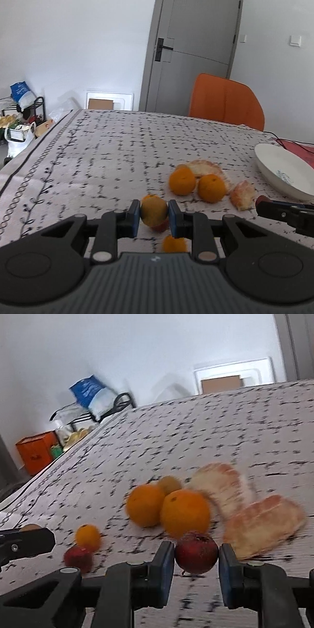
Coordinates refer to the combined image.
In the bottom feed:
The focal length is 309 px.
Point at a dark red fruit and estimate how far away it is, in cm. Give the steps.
Location: (196, 552)
Endpoints: (196, 532), (196, 574)
Apparent size = 574 − 532 = 42 px
True size ≈ 1.9 cm
Distance from the camera = focal length × true size / apparent size = 309 × 1.9 / 42 = 14.0 cm
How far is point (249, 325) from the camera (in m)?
1.547
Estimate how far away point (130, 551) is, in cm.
25.1
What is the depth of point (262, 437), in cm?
35.2
